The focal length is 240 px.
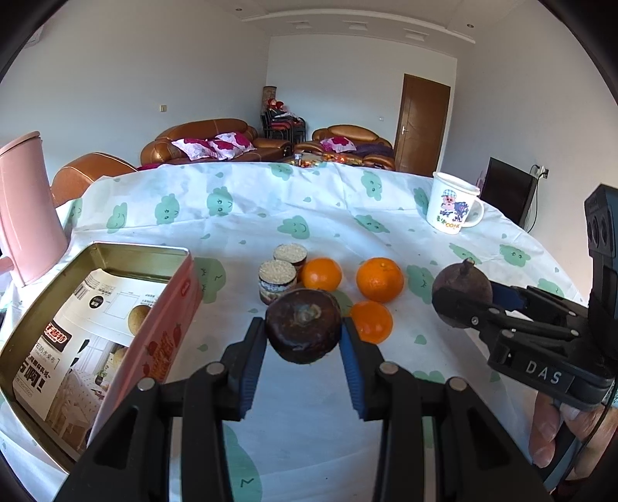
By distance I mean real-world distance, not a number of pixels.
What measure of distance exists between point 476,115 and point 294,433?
4.04 meters

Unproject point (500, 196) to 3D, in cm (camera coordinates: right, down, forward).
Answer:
(170.9, -58.5, 143.5)

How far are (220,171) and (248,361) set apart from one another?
0.37m

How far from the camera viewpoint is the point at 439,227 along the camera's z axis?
1.263 feet

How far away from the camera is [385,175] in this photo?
44.1 cm

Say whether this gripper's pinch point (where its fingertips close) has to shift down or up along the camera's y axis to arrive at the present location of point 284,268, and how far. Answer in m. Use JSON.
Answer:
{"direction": "up", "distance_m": 0.031}

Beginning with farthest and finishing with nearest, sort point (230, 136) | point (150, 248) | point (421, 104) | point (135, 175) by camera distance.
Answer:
1. point (421, 104)
2. point (230, 136)
3. point (135, 175)
4. point (150, 248)

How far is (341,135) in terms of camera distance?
3476 millimetres

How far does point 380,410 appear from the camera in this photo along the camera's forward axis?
0.06m

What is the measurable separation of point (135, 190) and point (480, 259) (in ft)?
1.97

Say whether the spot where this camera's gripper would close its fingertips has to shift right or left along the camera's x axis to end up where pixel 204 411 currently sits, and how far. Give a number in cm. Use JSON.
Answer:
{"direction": "left", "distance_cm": 2.9}

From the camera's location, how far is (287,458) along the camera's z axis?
104 millimetres

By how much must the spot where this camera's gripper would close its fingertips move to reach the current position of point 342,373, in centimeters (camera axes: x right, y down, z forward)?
(2.9, 4.5, 2.7)

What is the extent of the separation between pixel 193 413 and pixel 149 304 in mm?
176

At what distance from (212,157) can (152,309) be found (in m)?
2.45

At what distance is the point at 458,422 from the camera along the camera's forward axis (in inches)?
1.83

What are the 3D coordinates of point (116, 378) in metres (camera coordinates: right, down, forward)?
(-0.099, 0.061, 0.085)

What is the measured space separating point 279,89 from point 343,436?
197.32 inches

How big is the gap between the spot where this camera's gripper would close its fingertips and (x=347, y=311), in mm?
89

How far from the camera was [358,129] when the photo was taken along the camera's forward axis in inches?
135.93

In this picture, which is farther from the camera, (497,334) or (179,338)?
(179,338)

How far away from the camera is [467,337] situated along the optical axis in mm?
183

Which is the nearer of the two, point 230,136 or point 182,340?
point 182,340

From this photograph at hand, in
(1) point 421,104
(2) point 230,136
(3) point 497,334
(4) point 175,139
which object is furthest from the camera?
(1) point 421,104

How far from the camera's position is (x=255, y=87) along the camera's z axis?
3.37m

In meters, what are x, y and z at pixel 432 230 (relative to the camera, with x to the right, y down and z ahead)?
(0.235, -0.061, 0.379)

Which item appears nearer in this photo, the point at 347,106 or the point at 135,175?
the point at 135,175
